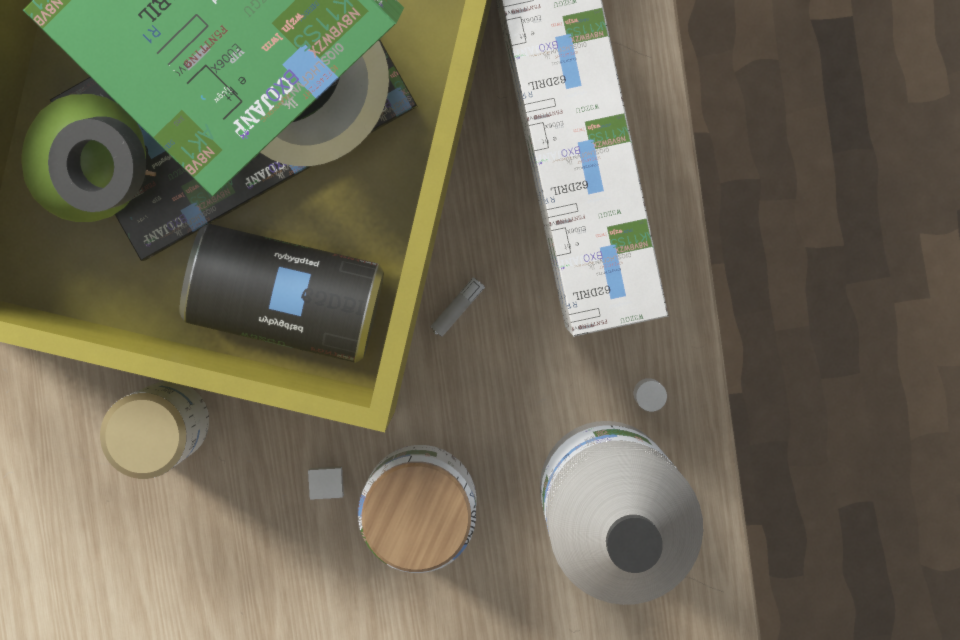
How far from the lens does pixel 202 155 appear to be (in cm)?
148.3

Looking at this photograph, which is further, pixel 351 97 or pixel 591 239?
pixel 351 97

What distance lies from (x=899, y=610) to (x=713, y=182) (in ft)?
1.51

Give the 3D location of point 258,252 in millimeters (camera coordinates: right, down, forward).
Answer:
(-142, -43, 1566)

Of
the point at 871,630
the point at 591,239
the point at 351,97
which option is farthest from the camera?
the point at 871,630

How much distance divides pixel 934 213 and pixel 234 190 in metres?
1.01

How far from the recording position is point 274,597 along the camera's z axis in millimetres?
1634

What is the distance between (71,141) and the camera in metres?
1.49

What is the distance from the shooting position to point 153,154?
159.9 cm

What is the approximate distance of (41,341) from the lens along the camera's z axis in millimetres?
1458

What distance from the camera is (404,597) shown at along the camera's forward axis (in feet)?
5.36

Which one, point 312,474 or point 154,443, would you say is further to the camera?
point 312,474

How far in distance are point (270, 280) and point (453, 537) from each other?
0.660ft

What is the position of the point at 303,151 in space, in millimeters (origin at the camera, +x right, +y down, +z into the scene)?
(-111, -106, 1544)

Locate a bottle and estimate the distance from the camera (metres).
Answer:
(619, 514), 1.343 metres

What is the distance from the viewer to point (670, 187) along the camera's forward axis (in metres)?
1.62

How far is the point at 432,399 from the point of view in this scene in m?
1.63

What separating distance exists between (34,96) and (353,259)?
9.53 inches
